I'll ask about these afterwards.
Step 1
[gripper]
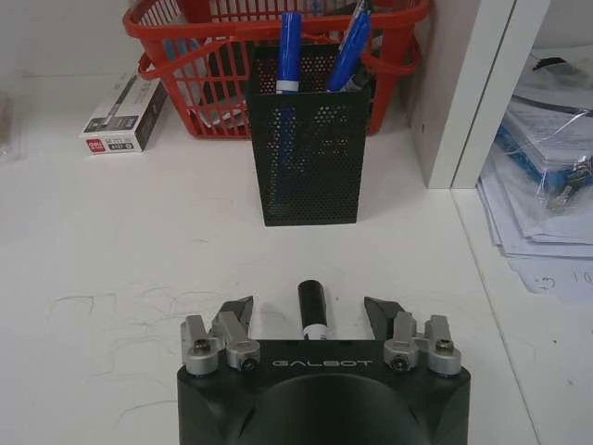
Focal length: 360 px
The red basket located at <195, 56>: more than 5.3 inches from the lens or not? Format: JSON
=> {"value": true}
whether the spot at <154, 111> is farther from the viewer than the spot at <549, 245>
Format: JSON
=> {"value": true}
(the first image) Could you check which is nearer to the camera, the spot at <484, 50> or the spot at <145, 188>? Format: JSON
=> {"value": "spot at <484, 50>"}
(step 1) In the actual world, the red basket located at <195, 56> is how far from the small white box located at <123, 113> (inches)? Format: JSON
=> {"value_in": 5.4}
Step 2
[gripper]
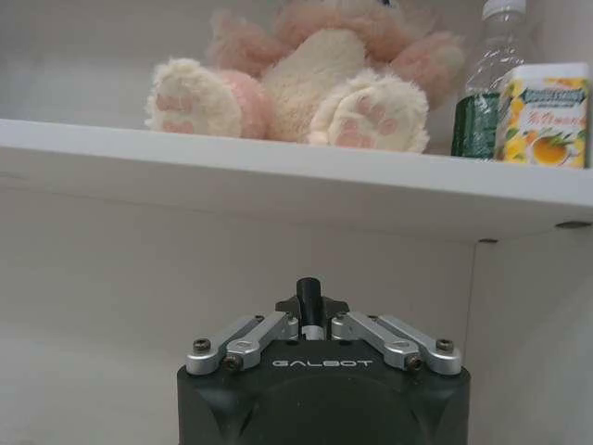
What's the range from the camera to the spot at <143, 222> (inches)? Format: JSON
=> {"value_in": 18.4}
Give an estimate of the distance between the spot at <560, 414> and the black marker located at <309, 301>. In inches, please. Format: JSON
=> {"value_in": 6.5}
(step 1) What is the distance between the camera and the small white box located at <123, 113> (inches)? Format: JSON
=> {"value_in": 14.8}
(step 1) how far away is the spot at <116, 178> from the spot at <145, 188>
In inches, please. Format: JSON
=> {"value_in": 1.5}
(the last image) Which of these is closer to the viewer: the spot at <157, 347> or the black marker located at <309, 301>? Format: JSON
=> {"value": "black marker located at <309, 301>"}
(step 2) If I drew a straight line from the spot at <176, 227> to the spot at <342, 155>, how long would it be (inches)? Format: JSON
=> {"value_in": 12.7}
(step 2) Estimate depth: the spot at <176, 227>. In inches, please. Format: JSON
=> {"value_in": 18.1}
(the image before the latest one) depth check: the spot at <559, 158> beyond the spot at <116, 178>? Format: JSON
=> {"value": false}
